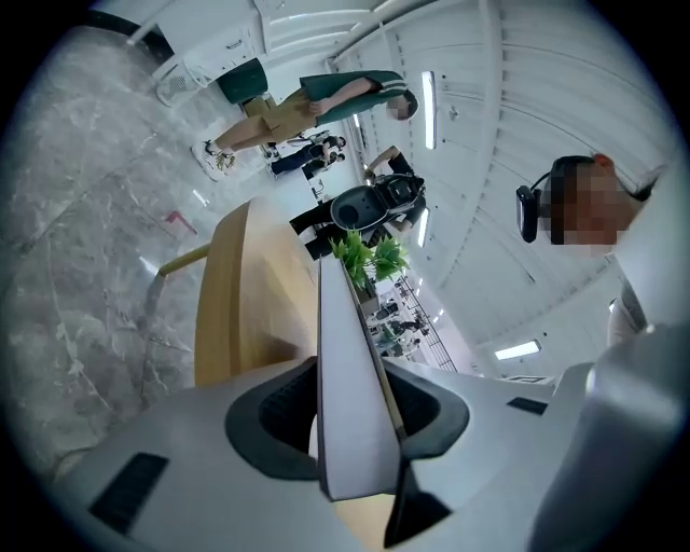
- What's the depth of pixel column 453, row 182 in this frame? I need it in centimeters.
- 227.5 cm.
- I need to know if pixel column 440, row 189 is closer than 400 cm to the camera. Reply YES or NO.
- YES.
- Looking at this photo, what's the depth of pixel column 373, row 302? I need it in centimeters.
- 179.6 cm.
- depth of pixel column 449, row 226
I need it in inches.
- 116.4 in.
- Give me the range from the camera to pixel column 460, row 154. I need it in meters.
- 1.805 m.
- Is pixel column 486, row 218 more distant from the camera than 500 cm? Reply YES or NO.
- NO.
